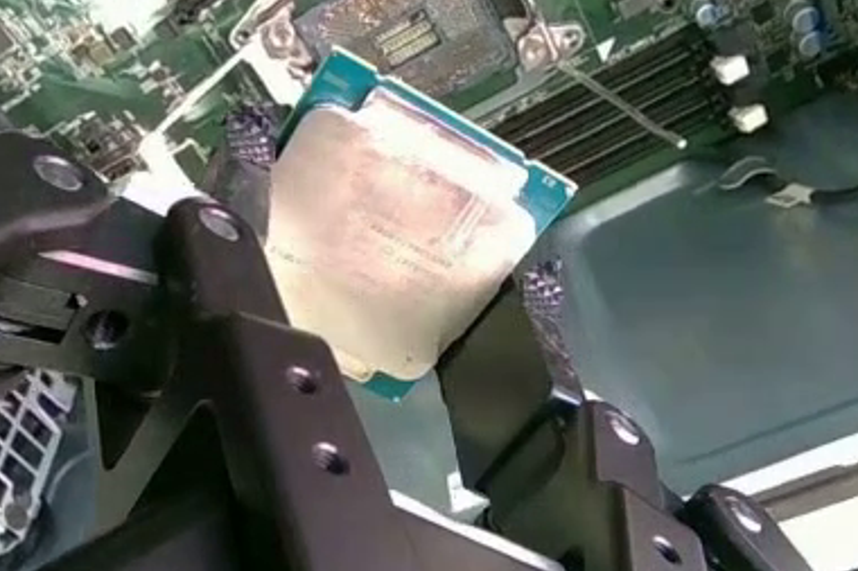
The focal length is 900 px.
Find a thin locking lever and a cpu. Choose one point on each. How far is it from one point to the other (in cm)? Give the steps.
Thin locking lever: at (631, 107), depth ≈ 30.9 cm
Cpu: at (407, 233), depth ≈ 14.2 cm
Gap in the image plane ≈ 11.2 cm
Depth gap = 30.9 - 14.2 = 16.7 cm
Distance = sqrt(gap in the image plane^2 + depth gap^2) = sqrt(11.2^2 + 16.7^2) = 20.1 cm
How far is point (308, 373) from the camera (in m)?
0.09
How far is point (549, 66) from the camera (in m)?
0.30
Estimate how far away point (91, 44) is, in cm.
30.5
